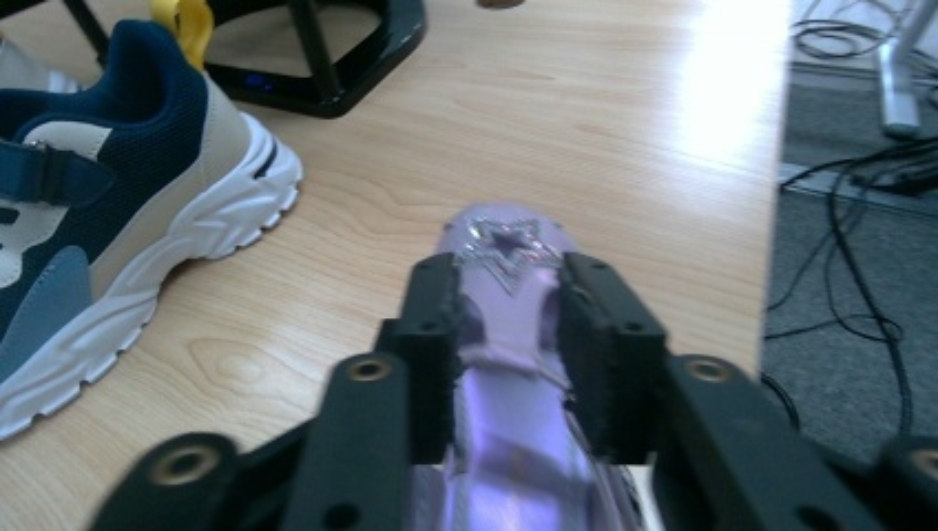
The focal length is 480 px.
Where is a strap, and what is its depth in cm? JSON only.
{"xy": [49, 175], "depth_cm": 18.2}
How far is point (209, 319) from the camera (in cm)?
23.4
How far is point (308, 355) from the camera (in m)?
0.216
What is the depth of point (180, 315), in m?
0.237
